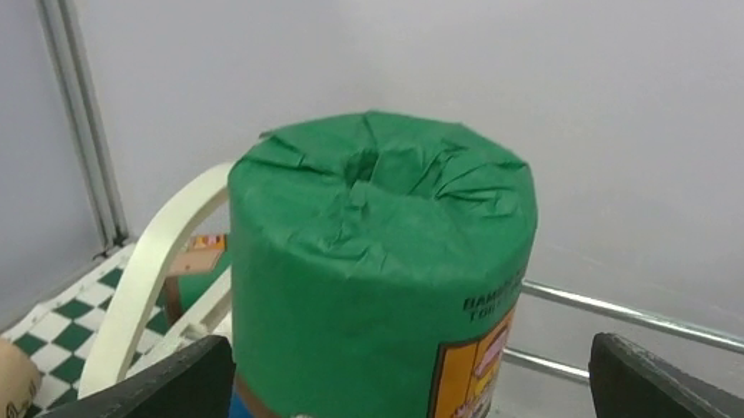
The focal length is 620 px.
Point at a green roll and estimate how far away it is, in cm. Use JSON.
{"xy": [382, 202], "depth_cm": 20.7}
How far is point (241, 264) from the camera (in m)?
0.214
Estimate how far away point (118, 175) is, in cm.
87.5
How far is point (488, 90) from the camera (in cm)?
54.5
